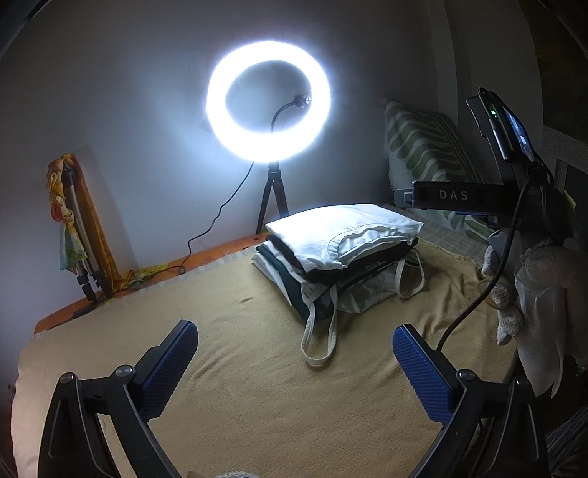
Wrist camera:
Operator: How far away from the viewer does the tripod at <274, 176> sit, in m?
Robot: 0.557 m.
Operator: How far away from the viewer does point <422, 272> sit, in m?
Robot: 0.389 m.
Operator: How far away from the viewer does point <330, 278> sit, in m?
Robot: 0.348 m.
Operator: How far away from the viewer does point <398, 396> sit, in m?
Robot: 0.215 m.
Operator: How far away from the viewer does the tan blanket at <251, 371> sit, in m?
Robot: 0.271 m.
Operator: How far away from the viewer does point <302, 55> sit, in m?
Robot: 0.376 m.
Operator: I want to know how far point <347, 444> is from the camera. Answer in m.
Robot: 0.174 m.
